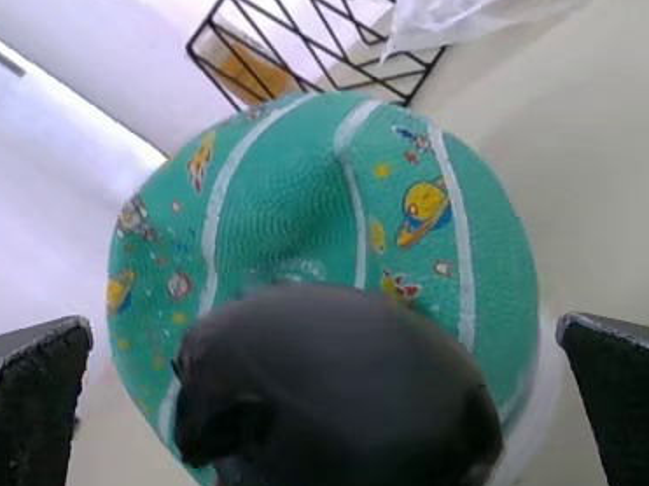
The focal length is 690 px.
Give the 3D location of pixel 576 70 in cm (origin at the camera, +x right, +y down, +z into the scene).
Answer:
(13.1, -8.9, 37.6)

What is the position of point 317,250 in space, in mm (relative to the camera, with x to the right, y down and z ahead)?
(-3, 3, 249)

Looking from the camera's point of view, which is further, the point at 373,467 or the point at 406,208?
the point at 406,208

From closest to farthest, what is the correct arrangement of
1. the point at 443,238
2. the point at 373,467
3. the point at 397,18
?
the point at 373,467, the point at 443,238, the point at 397,18

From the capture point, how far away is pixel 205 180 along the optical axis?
24.6cm

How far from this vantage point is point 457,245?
0.689 ft

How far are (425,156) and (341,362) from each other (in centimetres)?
15.6

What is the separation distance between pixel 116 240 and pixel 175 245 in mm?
30

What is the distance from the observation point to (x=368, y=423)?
6.8cm

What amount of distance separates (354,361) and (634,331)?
0.131 ft

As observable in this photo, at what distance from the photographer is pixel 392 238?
21.5 cm

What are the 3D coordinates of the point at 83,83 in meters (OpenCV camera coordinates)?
(-0.411, -0.273, 1.148)

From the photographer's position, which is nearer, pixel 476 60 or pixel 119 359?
pixel 119 359

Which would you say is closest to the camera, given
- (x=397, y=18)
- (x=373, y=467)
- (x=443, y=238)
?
(x=373, y=467)

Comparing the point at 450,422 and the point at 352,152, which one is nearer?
the point at 450,422

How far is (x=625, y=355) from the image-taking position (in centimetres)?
9.0

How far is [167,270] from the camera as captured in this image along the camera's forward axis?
283mm

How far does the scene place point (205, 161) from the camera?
0.248m

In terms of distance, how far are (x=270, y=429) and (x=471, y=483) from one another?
0.023m

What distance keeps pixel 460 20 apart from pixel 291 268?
0.226 meters

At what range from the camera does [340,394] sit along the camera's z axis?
0.232 feet

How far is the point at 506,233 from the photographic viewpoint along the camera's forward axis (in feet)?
0.733

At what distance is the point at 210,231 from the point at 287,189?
1.49 inches
